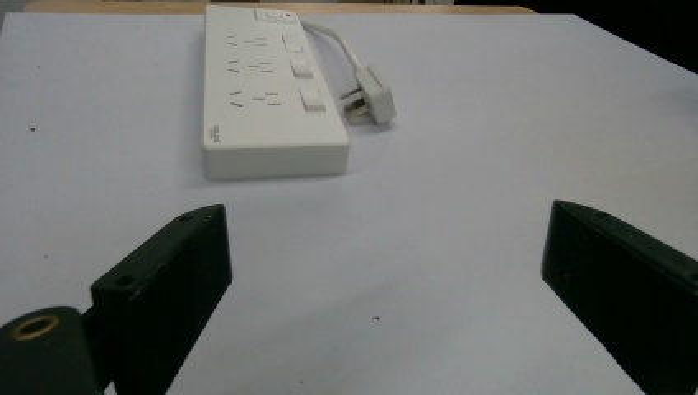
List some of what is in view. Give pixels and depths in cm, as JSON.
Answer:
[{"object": "strip", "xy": [269, 99], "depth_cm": 23.6}]

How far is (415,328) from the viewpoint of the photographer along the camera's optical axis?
167mm

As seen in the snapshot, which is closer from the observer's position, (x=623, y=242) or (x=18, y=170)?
(x=623, y=242)

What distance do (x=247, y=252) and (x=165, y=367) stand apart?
11.3cm

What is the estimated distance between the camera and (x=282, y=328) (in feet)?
0.51

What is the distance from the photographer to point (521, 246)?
0.710ft

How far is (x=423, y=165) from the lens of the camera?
25.7cm

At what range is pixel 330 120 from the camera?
23.1 centimetres

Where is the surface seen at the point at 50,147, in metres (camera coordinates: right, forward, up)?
(-0.176, 0.208, 0.030)

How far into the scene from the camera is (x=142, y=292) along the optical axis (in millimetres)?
62

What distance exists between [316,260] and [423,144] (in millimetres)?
139

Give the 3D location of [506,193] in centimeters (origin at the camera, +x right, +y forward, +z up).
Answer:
(11.0, 25.1, 0.3)

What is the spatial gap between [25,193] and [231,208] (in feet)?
0.34

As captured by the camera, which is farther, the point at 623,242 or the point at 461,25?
the point at 461,25

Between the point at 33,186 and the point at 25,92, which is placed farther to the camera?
the point at 25,92

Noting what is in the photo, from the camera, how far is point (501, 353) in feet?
0.54

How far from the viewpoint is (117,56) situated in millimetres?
288

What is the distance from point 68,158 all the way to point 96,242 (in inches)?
2.72
